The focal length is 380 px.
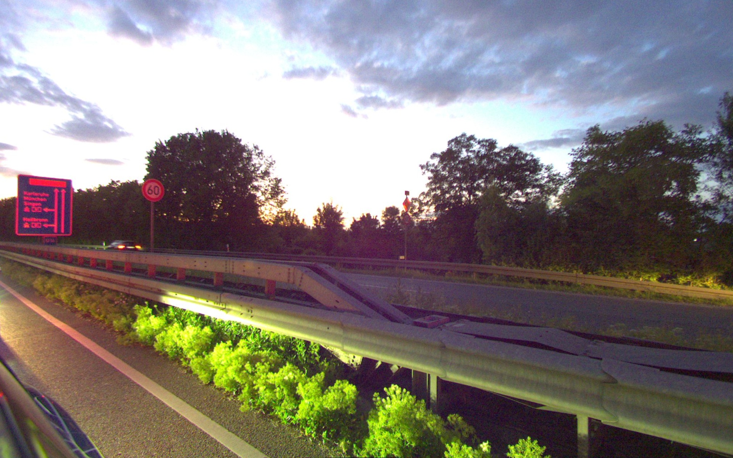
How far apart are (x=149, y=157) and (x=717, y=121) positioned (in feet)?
140

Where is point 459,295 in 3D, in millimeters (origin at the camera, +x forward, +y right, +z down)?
(11329, 2922, 1952)

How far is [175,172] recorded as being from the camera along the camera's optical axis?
3536 centimetres

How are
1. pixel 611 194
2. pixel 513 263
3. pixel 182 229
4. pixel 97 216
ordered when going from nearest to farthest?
pixel 611 194
pixel 513 263
pixel 182 229
pixel 97 216

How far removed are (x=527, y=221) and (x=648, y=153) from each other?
5.54 metres

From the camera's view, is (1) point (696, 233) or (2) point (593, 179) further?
(2) point (593, 179)

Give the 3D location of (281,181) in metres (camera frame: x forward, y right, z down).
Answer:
(38.71, -8.02, -4.59)

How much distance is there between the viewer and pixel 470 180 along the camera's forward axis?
33.4 metres

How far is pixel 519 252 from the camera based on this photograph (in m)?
18.1

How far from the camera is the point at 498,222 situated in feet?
64.9

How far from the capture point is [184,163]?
35.9m

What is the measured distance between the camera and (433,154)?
116 ft

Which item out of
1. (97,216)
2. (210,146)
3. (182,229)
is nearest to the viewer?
(210,146)

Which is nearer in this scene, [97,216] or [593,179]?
[593,179]

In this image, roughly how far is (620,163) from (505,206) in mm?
4899

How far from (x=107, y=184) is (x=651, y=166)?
71983mm

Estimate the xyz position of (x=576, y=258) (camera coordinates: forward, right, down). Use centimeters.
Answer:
(1654, 937, 129)

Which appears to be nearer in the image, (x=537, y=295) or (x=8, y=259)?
(x=537, y=295)

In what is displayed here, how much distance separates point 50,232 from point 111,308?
2073cm

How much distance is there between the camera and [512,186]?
33.8 meters

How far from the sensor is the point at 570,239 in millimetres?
16958

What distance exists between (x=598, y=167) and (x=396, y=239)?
864 inches

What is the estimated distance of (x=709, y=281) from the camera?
523 inches
